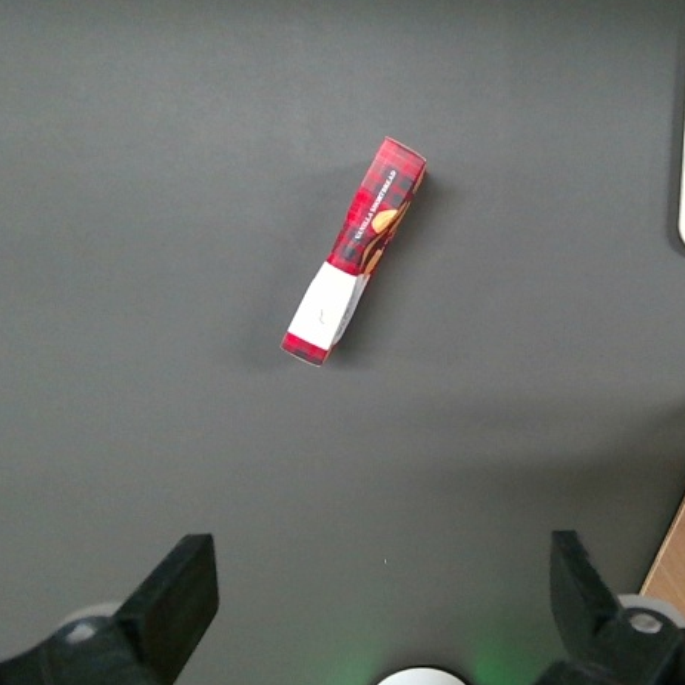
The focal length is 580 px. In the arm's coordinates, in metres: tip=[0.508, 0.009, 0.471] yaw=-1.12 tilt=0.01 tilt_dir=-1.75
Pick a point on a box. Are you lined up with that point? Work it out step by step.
Box: at (355, 250)
Spot straight below the gripper: (405, 327)
Gap right in the image ≈ -0.040 m
Gap up in the image ≈ 0.083 m
Image right, in the arm's axes = (cos(yaw), sin(yaw)) = (cos(-1.12), sin(-1.12)) = (0.436, -0.900)
Image up, in the arm's axes = (-sin(yaw), cos(yaw)) = (0.900, 0.436)
Move = gap right × image right + gap up × image up = -0.040 × (0.436, -0.900) + 0.083 × (0.900, 0.436) = (0.057, 0.072) m
Target = tip + move = (0.508, 0.009) + (0.057, 0.072) = (0.565, 0.081) m
Distance to move = √(0.057² + 0.072²) = 0.092 m
Lined up (within 0.02 m)? 0.092 ≥ 0.02, so no
